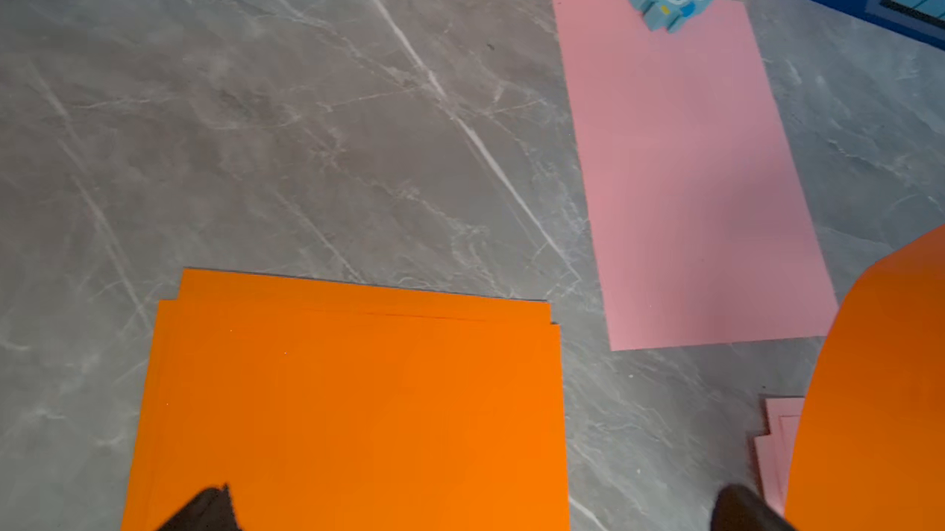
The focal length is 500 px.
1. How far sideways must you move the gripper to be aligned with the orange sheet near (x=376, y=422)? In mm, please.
54 left
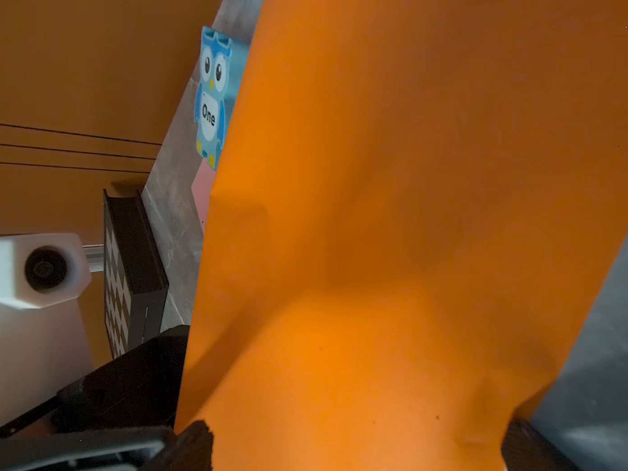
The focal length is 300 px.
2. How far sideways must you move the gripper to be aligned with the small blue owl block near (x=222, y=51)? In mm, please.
80 left
